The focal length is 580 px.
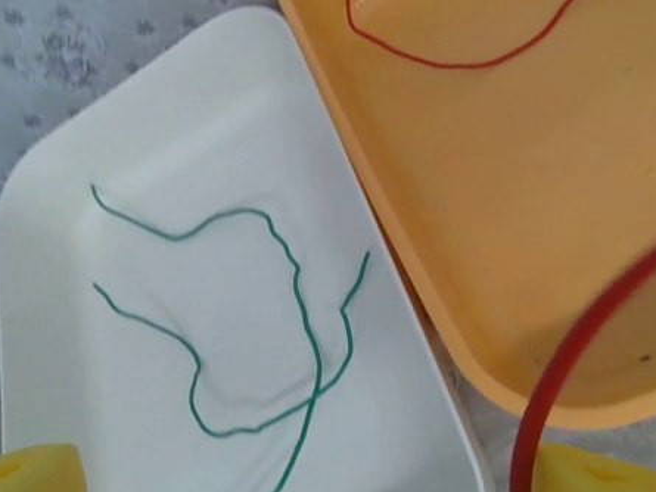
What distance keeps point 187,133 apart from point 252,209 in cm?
9.1

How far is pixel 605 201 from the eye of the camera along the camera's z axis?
12.15 inches

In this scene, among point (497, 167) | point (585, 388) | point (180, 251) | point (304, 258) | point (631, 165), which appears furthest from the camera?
point (180, 251)

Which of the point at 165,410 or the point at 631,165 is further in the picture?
the point at 165,410

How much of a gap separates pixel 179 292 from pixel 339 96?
0.181m

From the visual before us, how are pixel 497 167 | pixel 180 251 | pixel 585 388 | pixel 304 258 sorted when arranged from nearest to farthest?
pixel 585 388 < pixel 497 167 < pixel 304 258 < pixel 180 251

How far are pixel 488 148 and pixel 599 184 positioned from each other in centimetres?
6.4

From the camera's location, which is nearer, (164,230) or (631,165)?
(631,165)

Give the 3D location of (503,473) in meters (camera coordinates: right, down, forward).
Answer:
(0.085, 0.111, 0.284)

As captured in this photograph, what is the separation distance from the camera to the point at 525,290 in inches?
12.11

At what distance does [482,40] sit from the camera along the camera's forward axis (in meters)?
0.375

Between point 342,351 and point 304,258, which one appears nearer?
point 342,351

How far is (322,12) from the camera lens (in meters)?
0.391

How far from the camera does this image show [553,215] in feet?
1.038

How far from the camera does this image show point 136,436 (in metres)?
0.377

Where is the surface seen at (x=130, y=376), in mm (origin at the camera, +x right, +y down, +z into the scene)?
(-140, 92, 398)

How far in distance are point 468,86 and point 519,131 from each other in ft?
0.157

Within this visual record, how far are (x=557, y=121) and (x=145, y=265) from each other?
0.296 metres

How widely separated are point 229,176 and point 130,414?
0.184 metres

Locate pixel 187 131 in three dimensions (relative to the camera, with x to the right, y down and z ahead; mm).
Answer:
(-108, -88, 440)

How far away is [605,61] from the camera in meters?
0.336

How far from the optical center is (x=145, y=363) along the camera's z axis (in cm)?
39.7

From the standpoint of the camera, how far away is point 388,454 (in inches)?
12.02
